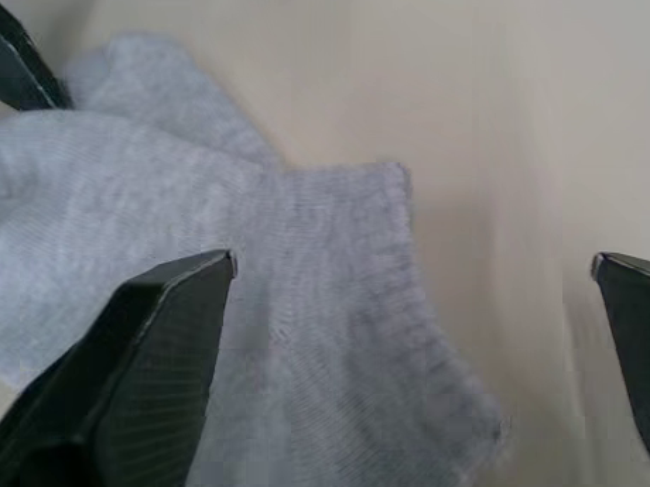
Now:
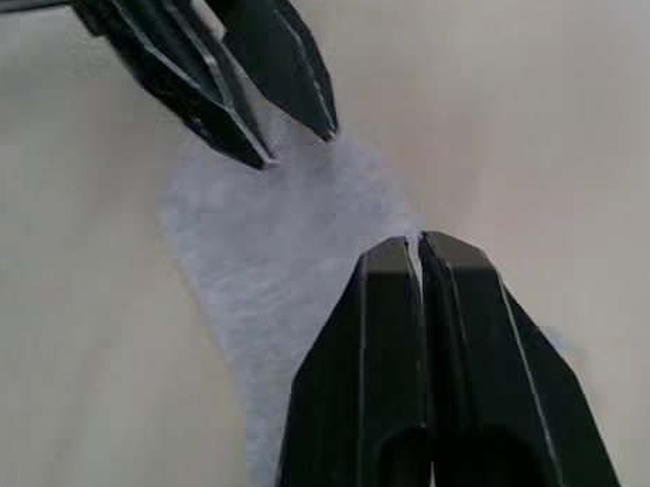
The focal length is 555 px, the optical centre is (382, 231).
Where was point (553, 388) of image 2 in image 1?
on the gripper
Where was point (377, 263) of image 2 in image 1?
on the gripper
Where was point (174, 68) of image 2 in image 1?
moved
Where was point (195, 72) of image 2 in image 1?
moved
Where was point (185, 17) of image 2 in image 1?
moved
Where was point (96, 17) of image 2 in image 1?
moved
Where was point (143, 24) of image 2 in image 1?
moved
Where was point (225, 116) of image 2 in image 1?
moved
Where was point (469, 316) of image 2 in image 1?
on the gripper
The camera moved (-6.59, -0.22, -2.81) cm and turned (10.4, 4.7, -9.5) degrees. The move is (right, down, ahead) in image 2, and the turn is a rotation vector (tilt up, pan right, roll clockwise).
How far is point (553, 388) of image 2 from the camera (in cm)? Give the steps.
In image 1: it moves with the camera, so can't triangulate
Depth ≈ 6.3 cm
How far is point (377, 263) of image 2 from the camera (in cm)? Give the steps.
In image 1: it moves with the camera, so can't triangulate
Depth ≈ 7.8 cm
